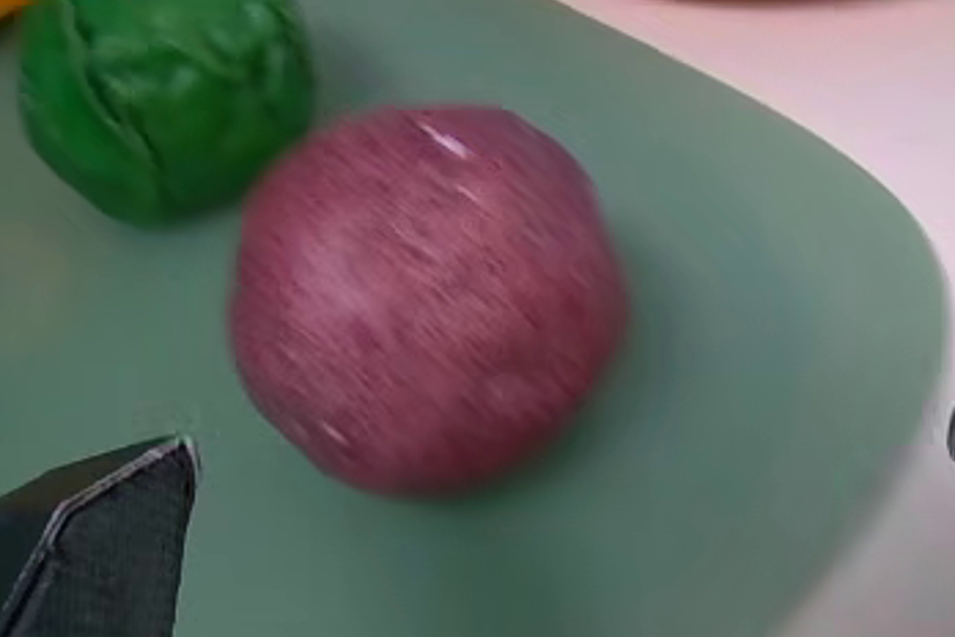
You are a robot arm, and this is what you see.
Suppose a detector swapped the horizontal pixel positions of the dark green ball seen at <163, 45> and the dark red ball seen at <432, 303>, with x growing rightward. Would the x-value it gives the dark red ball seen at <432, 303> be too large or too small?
Too small.
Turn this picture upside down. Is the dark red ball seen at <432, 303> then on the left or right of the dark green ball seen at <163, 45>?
Left.
